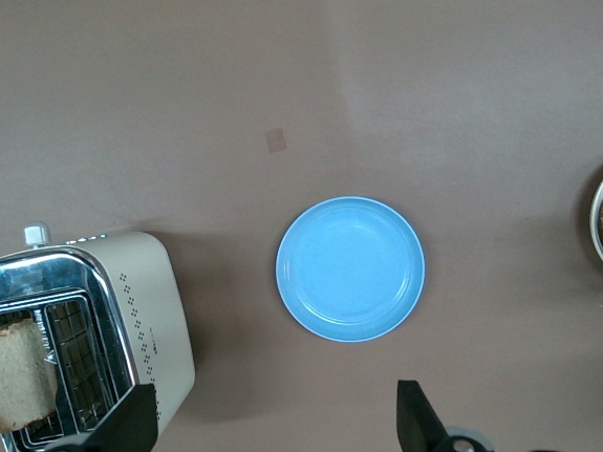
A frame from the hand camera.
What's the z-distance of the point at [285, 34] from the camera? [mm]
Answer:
Somewhere near 544 millimeters.
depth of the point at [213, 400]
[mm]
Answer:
Its depth is about 589 millimeters.
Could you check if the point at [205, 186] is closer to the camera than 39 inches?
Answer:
yes
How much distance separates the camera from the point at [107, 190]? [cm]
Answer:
Approximately 57.1 centimeters.
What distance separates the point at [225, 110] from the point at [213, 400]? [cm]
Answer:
I get 41.4 centimeters.
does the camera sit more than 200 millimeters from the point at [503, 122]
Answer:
yes
